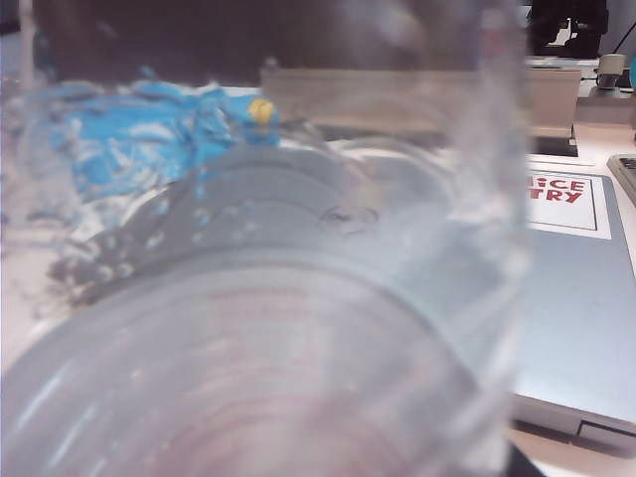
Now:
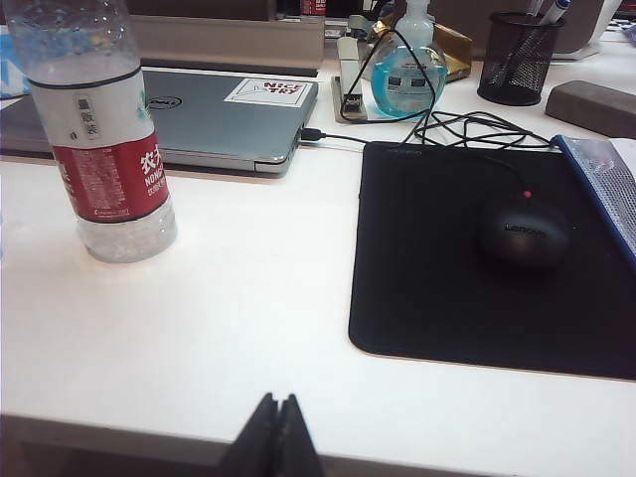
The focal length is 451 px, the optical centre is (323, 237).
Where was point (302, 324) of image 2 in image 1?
out of view
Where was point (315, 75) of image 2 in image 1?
[575, 150]
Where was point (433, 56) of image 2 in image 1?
out of view
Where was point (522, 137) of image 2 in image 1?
out of view
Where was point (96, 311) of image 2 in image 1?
out of view
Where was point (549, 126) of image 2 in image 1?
out of view
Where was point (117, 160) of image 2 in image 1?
out of view
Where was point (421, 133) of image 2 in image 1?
out of view
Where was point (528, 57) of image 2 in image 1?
out of view
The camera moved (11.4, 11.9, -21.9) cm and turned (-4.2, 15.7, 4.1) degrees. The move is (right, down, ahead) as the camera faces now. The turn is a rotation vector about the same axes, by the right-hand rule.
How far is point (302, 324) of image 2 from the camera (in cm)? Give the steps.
Same point in image 1: out of view, so can't triangulate
Estimated depth: about 27.4 cm
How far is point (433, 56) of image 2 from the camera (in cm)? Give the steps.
Same point in image 1: out of view, so can't triangulate
Estimated depth: about 51.2 cm
